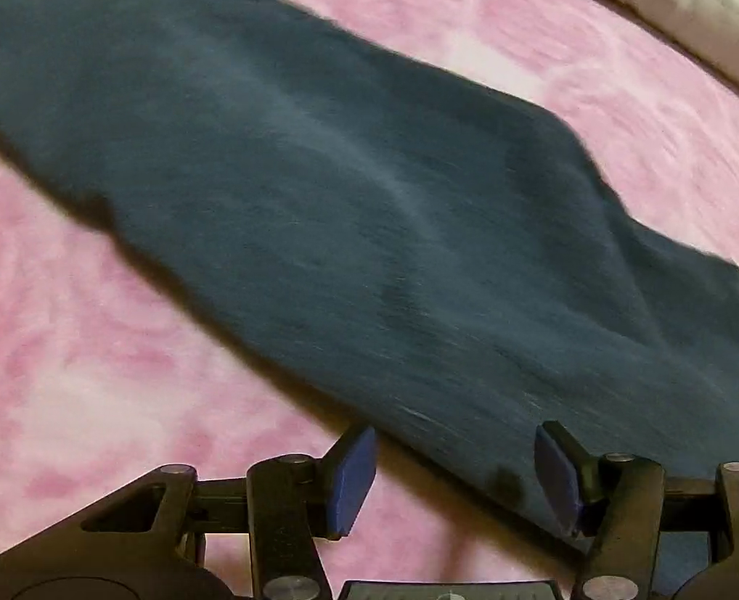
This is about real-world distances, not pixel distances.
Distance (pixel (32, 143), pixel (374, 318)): 6.6 inches
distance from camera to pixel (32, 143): 7.7 inches
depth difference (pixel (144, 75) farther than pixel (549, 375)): 1.7 inches
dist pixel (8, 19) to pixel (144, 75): 4.3 inches
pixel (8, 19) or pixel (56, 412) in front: pixel (56, 412)
